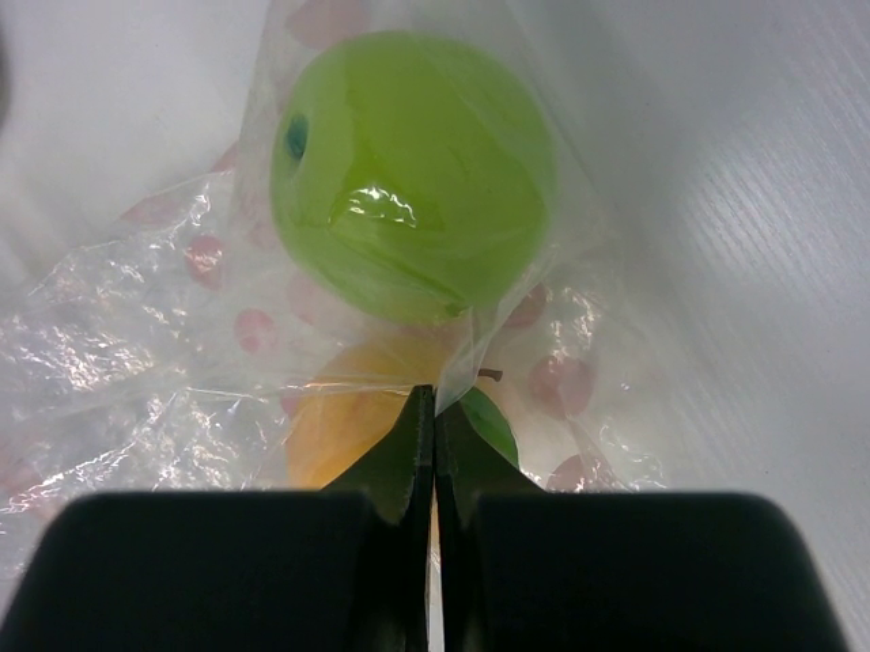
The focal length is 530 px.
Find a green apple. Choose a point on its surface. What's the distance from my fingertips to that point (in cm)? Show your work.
Where the fingertips would meet: pixel (434, 401), depth ~ 14.9 cm
Green apple: pixel (412, 156), depth ~ 14.6 cm
Forward = object depth - fingertip depth = 14.6 - 14.9 = -0.3 cm
Right of the fingertips ~ -0.6 cm
Down from the fingertips ~ -6.8 cm
Total distance = sqrt(forward**2 + right**2 + down**2) = sqrt((-0.3)**2 + (-0.6)**2 + (-6.8)**2) = 6.8 cm
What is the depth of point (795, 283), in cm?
16.7
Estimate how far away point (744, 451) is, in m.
0.191
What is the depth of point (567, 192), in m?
0.183
